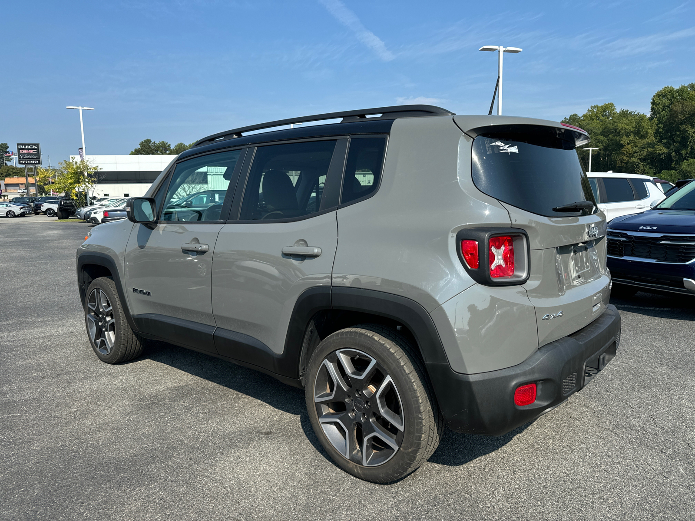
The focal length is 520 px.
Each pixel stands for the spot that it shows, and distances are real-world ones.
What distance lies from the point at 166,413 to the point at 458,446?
1.96 m

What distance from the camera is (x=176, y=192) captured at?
3.91m

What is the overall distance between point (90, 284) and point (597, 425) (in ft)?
14.1

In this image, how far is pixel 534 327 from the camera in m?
2.39

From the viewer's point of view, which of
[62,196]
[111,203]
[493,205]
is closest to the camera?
[493,205]

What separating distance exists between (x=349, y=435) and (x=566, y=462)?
120 cm

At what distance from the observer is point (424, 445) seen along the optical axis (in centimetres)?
248

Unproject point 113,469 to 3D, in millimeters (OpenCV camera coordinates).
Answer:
(-1277, 1139, 2846)

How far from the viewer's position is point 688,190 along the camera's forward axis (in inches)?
282

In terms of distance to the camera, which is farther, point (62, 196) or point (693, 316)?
point (62, 196)

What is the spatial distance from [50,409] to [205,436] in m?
1.31

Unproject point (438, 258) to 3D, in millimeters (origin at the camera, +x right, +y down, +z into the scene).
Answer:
(411, -9, 2342)

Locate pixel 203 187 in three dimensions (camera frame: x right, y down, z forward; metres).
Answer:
(-1.04, -0.53, 3.78)

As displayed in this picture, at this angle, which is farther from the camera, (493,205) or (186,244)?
(186,244)

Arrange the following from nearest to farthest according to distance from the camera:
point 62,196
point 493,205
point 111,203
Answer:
point 493,205 → point 111,203 → point 62,196

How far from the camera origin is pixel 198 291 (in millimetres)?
3510

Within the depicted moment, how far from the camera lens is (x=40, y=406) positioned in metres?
3.73

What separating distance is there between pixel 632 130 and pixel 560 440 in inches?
3223

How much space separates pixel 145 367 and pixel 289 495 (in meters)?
2.48

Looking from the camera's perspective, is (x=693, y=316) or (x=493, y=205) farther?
(x=693, y=316)

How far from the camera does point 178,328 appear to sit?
3.72 meters

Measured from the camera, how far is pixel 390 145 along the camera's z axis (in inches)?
106

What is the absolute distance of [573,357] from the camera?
8.23 ft
